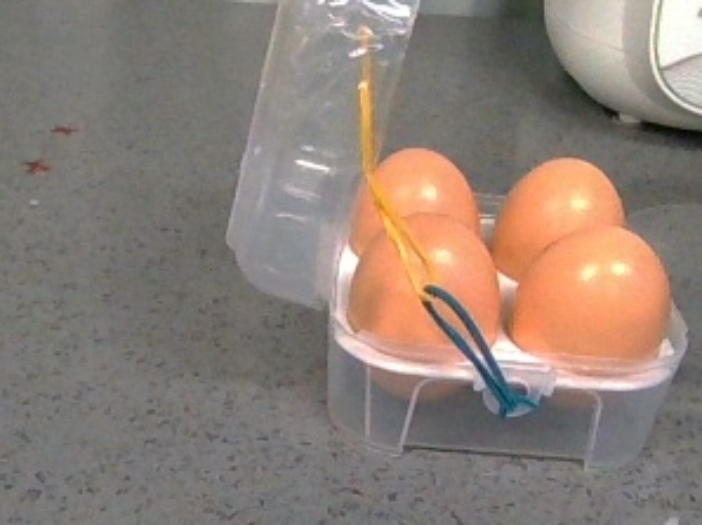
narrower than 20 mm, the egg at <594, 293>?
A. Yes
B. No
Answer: B
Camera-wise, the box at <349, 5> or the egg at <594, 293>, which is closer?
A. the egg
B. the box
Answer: B
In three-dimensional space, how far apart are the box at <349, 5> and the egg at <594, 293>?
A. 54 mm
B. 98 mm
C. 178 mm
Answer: B
